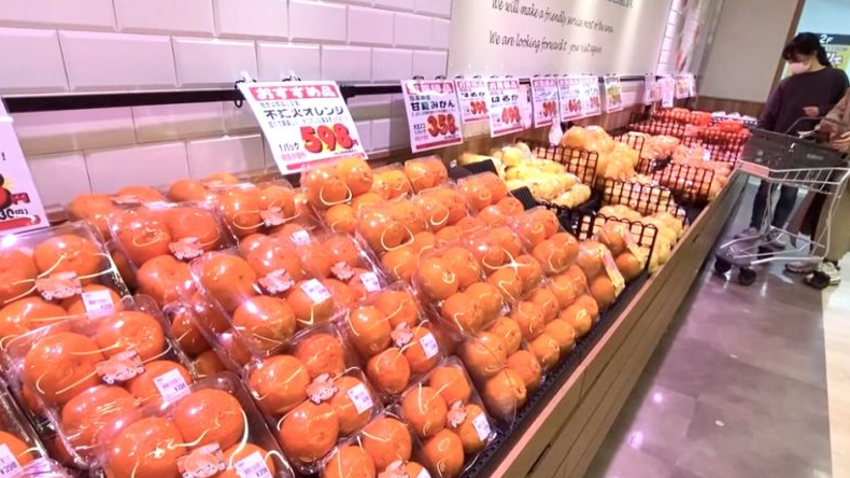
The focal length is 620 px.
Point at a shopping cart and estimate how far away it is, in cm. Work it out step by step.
Pixel: (793, 173)
Edges: (747, 284), (812, 142)
Apparent span = √((812 − 747)² + (284 − 142)²) = 156 px
True span ≈ 84.9 cm
Depth = focal length × true span ÷ apparent span = 620 × 84.9 ÷ 156 = 337.4 cm
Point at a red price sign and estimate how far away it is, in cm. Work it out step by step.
Pixel: (433, 113)
Edges: (425, 79), (440, 146)
Apparent span = √((440 − 425)² + (146 − 79)²) = 69 px
True span ≈ 23.1 cm
Depth = focal length × true span ÷ apparent span = 620 × 23.1 ÷ 69 = 207.6 cm
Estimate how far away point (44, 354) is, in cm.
98.1
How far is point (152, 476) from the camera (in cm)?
92.2
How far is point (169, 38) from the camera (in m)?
1.41
